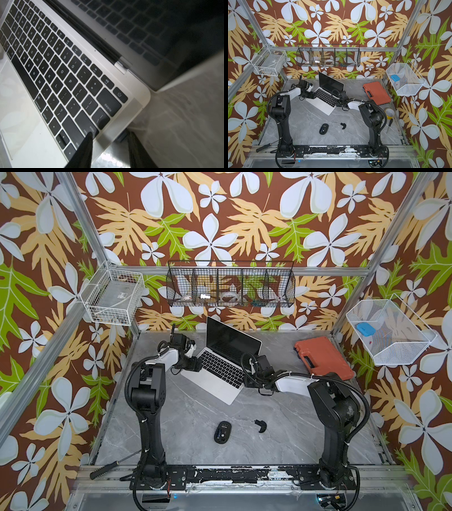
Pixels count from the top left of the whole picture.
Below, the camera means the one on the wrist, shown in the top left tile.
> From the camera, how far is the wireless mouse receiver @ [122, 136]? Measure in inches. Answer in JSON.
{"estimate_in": 3.7}
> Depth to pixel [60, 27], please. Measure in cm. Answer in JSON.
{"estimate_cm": 12.8}
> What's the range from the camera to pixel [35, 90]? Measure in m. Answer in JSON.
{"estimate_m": 0.135}
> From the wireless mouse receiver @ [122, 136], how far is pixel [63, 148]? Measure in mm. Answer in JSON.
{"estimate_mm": 74}
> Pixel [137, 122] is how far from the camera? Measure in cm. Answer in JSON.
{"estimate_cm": 9.3}
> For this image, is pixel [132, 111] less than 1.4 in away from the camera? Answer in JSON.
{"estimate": false}
